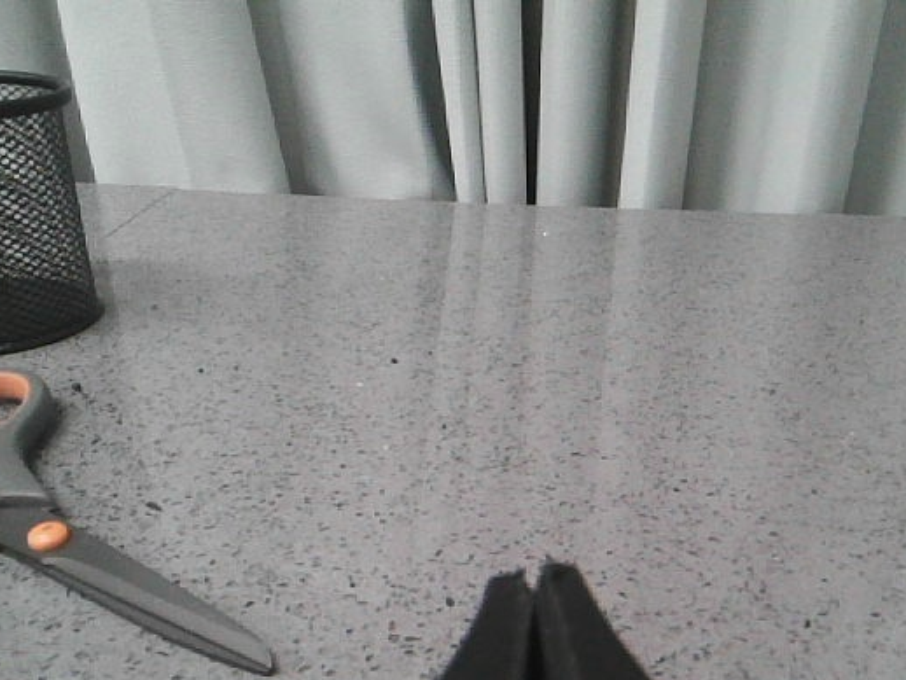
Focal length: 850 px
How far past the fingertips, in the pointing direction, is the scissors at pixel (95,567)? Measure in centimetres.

10.1cm along the approach axis.

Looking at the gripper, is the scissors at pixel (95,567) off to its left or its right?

Pretty sure it's left.

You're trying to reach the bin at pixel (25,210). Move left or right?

Looks like left.

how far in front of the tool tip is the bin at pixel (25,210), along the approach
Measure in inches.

9.8in in the pointing direction.

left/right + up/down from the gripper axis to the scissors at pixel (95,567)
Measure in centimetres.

Move the gripper 11.6cm to the left and 5.0cm down.

